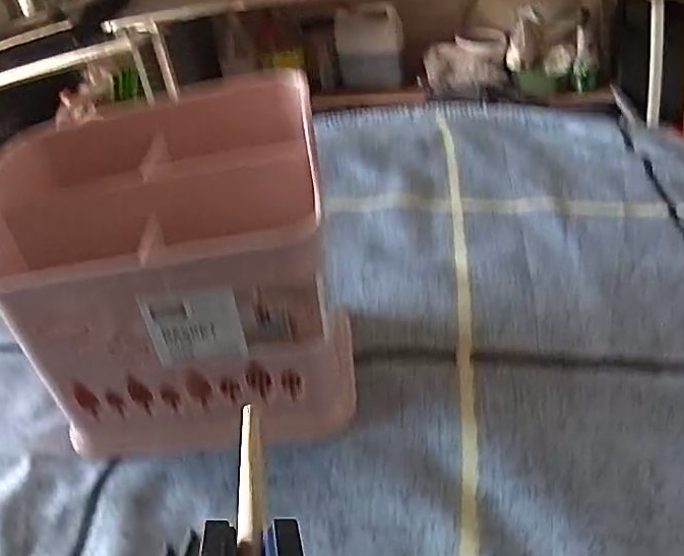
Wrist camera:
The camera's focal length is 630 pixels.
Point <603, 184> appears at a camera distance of 17.5 in.
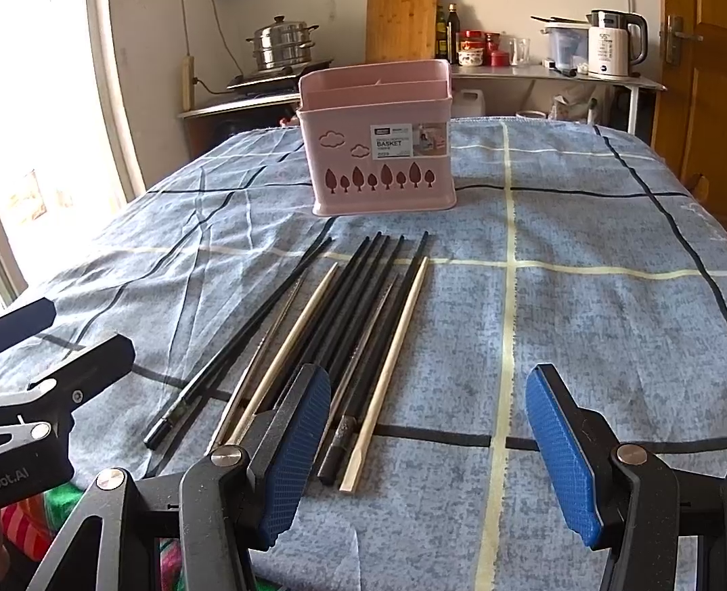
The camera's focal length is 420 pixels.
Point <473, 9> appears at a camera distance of 54.3 in.
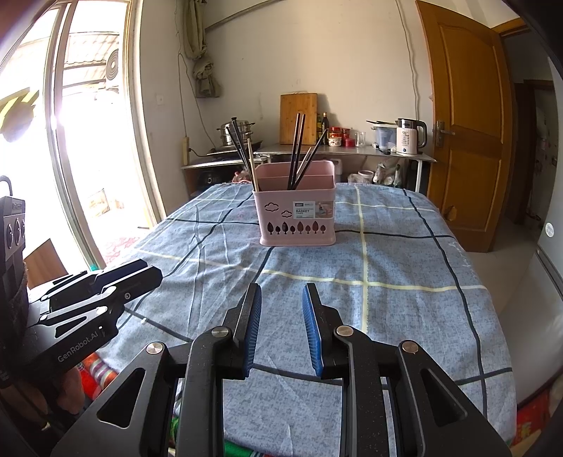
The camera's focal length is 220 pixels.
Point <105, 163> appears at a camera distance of 88.7 in.
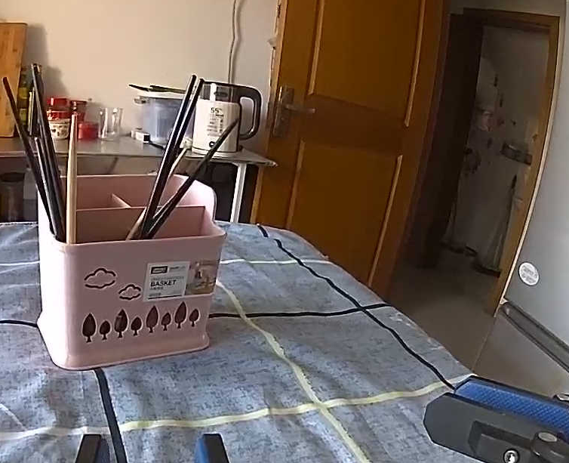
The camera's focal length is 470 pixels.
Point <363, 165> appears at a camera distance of 74.0 in.
